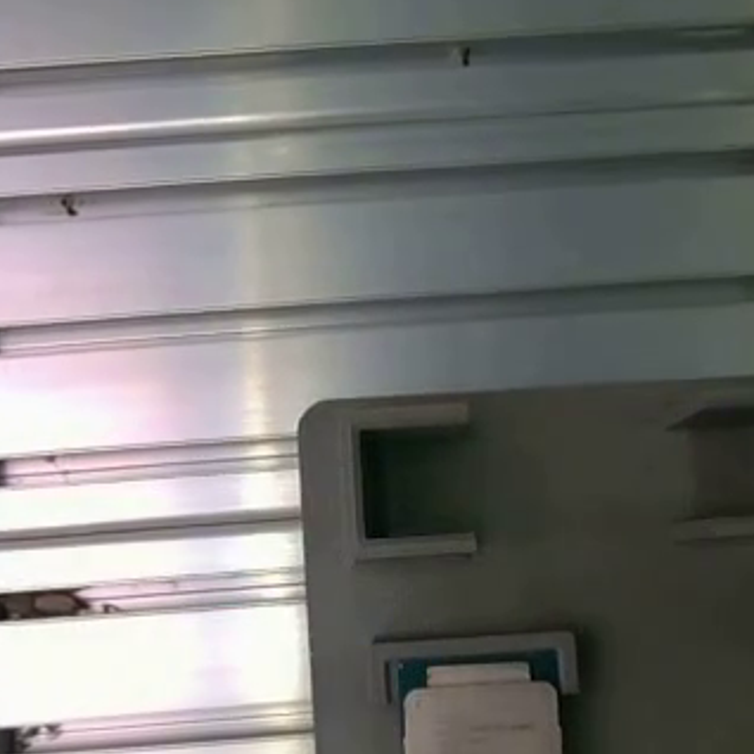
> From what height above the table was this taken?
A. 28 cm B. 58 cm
A. 28 cm
